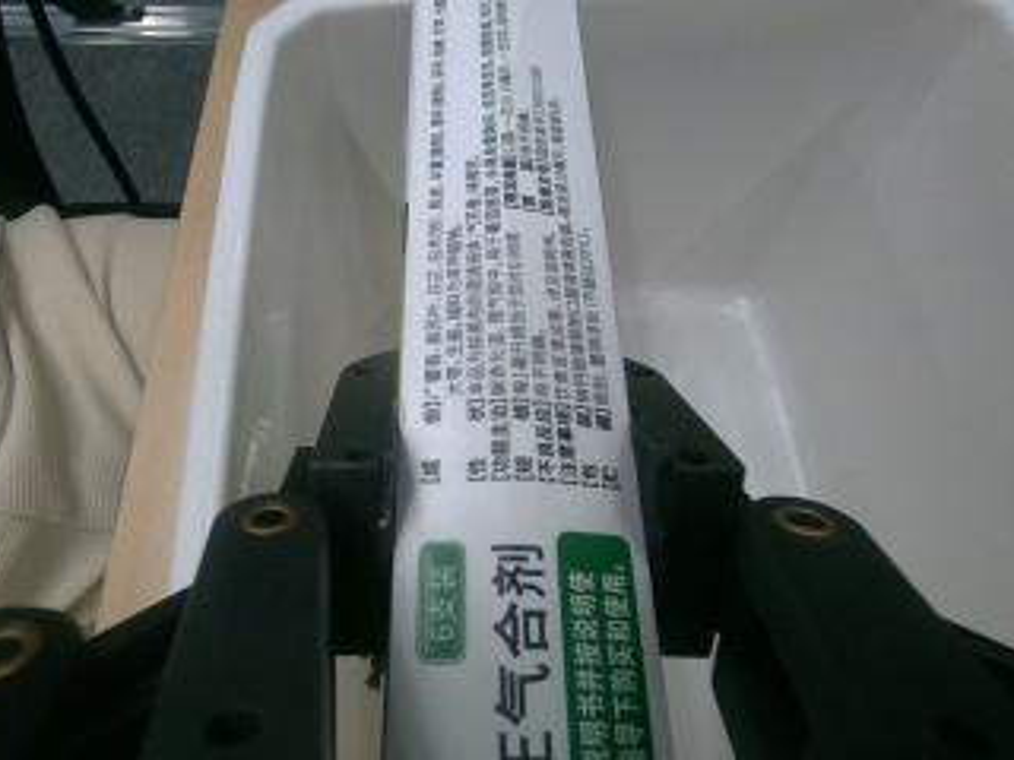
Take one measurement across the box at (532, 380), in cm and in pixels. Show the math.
Physical size: about 2.9 cm
Edge pixels: (400, 380), (628, 380)
Size in pixels = 628 - 400 = 228 px
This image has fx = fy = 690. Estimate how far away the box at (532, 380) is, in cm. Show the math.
Distance from the camera = focal length * physical size / size in pixels = 690 * 2.9 / 228 = 8.8 cm
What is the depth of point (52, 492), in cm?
28.2
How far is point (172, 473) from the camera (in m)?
0.25
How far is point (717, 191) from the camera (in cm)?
22.2
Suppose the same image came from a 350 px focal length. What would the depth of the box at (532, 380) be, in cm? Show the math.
Distance from the camera = focal length * physical size / size in pixels = 350 * 2.9 / 228 = 4.5 cm
